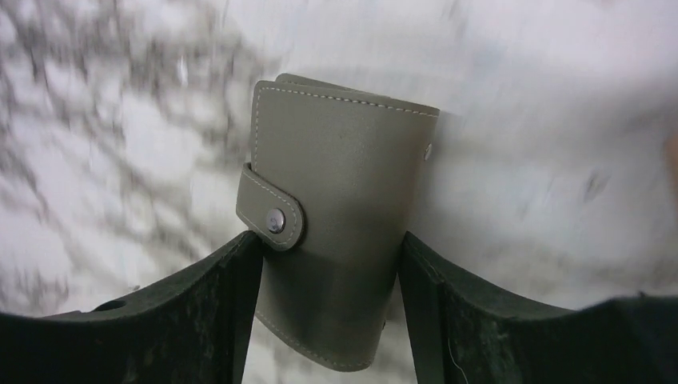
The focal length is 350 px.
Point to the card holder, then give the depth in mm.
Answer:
[336, 232], 122 mm

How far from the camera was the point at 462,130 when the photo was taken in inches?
5.27

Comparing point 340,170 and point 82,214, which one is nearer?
point 340,170

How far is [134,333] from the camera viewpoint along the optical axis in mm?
58

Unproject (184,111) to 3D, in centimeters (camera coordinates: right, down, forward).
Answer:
(-7.9, -4.2, 17.5)

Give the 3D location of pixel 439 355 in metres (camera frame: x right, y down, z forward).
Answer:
(0.024, 0.040, 0.085)

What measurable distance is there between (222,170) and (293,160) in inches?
2.59

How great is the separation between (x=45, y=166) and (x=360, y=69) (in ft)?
0.707

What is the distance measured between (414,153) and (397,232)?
0.096 ft

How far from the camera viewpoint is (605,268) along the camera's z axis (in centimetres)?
12.8

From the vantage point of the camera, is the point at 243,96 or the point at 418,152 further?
the point at 243,96

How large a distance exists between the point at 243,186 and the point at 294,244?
3.4 centimetres

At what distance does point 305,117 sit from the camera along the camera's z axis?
12.1cm

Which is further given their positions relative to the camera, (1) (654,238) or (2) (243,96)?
(2) (243,96)

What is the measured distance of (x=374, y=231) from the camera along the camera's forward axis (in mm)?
122

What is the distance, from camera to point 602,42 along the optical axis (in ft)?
0.373

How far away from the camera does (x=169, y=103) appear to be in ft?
0.580

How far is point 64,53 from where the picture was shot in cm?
19.4
